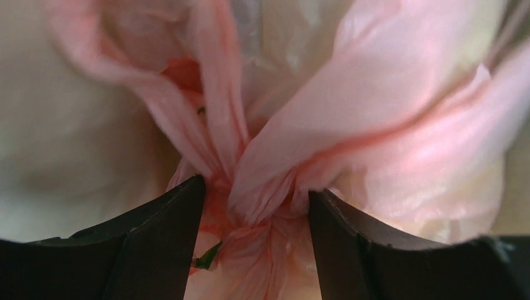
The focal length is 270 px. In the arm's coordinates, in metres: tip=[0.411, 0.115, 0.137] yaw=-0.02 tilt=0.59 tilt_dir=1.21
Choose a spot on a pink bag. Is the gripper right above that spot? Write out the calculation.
Pink bag: pixel (409, 145)
Going straight down, the gripper lands at: (254, 184)
Offset right in the picture ≈ 0.074 m
Offset up in the picture ≈ 0.025 m
Picture right, in the arm's axes = (cos(yaw), sin(yaw)) = (cos(-0.02), sin(-0.02)) = (1.000, -0.020)
Picture up, in the arm's axes = (-sin(yaw), cos(yaw)) = (0.020, 1.000)
Move = offset right × picture right + offset up × picture up = 0.074 × (1.000, -0.020) + 0.025 × (0.020, 1.000) = (0.074, 0.024) m
New position = tip + move = (0.411, 0.115) + (0.074, 0.024) = (0.485, 0.139) m
Length of the move = √(0.074² + 0.024²) = 0.078 m
Lined up (within 0.02 m)? 0.078 ≥ 0.02, so no
